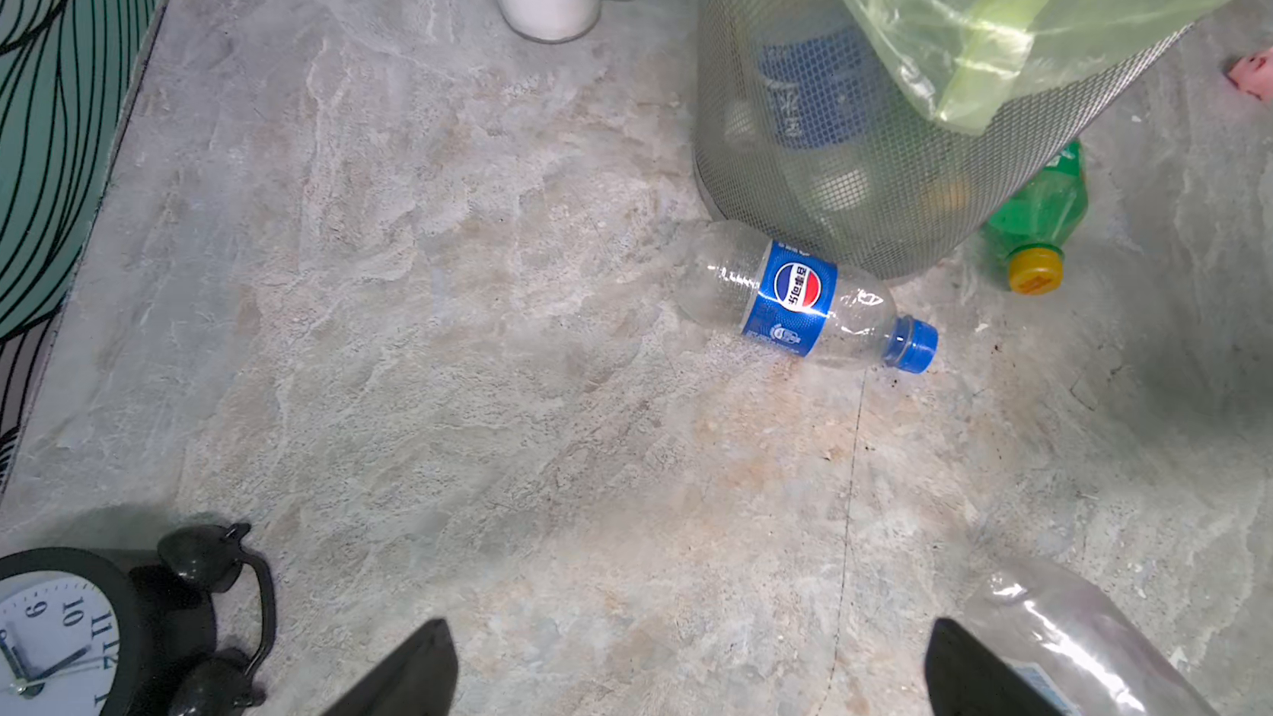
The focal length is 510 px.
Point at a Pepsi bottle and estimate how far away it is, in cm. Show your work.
Pixel: (764, 289)
Opposite edges: (686, 262), (936, 343)
Apparent span = √((936 − 686)² + (343 − 262)²) = 263 px
True span ≈ 15.5 cm
Depth = focal length × true span ÷ apparent span = 510 × 15.5 ÷ 263 = 30.1 cm
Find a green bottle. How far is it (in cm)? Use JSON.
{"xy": [1038, 216], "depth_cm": 33.9}
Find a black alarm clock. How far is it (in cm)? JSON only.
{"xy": [104, 682], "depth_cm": 21.8}
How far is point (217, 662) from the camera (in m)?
0.240
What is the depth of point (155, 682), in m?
0.220
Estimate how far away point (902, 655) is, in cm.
27.6
